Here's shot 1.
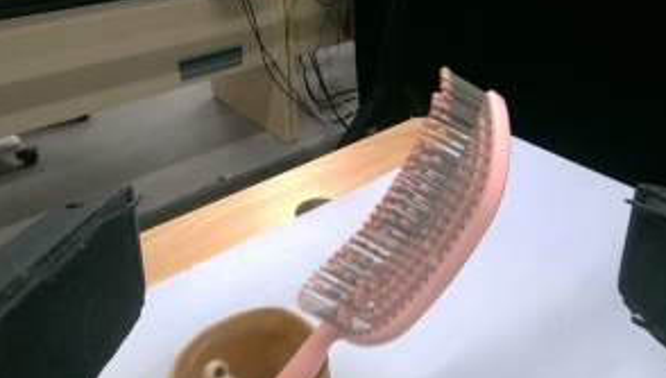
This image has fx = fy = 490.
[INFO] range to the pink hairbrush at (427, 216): 7.6 inches
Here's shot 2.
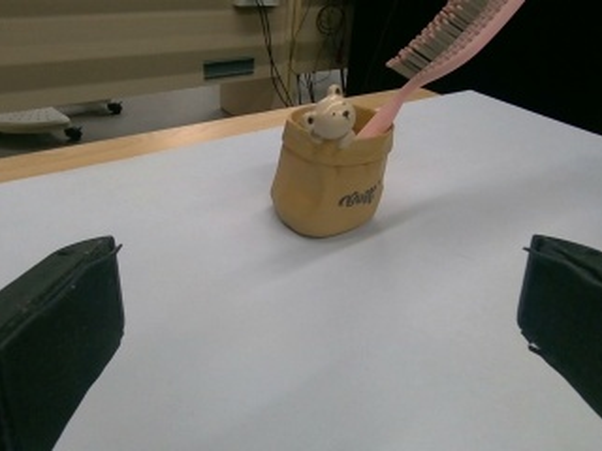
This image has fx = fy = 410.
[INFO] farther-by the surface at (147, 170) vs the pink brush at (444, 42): 4.3 inches
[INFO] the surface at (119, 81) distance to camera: 52.3 inches
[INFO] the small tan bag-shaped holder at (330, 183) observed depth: 10.9 inches
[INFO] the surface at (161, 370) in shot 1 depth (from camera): 12.9 inches
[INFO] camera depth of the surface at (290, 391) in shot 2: 7.9 inches
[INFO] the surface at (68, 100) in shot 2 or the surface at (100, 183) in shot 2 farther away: the surface at (68, 100) in shot 2
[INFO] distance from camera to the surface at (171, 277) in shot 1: 15.5 inches
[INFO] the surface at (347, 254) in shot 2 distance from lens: 11.5 inches
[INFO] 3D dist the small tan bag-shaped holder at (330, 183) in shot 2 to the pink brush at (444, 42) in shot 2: 4.4 inches
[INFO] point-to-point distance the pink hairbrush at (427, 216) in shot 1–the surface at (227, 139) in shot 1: 69.3 inches
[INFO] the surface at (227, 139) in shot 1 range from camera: 74.2 inches
